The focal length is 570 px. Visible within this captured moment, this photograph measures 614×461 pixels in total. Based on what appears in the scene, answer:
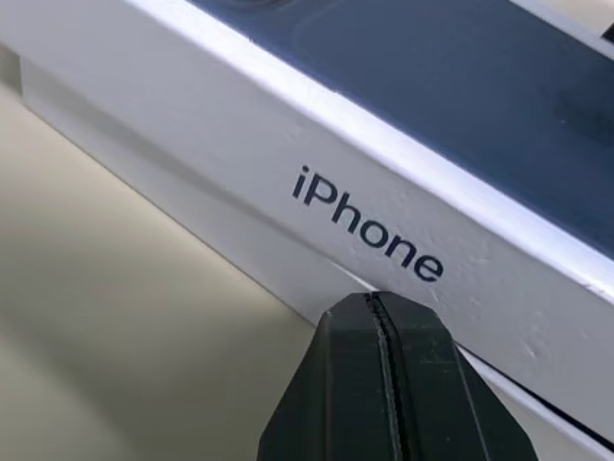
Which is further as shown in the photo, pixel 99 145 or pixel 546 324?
pixel 99 145

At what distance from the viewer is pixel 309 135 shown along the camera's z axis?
88 mm

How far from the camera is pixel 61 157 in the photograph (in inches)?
5.19

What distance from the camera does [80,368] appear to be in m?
0.102

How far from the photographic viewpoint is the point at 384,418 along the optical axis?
2.42 inches

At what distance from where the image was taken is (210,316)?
0.382 ft

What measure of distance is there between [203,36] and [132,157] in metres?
0.039

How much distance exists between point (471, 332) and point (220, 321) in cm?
5.1

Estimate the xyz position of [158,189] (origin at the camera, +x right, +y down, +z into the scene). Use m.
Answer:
(-0.031, -0.009, 0.122)

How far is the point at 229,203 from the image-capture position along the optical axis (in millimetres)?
111

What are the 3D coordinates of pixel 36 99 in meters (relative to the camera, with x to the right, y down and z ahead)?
(-0.062, -0.030, 0.132)

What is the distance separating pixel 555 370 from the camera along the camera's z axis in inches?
3.41

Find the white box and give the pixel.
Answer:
[333,292]

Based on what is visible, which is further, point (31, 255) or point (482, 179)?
point (31, 255)

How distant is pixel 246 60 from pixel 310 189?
0.023 m

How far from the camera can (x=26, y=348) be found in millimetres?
102

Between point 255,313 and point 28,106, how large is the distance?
0.076 m

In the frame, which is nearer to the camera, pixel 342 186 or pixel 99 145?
pixel 342 186
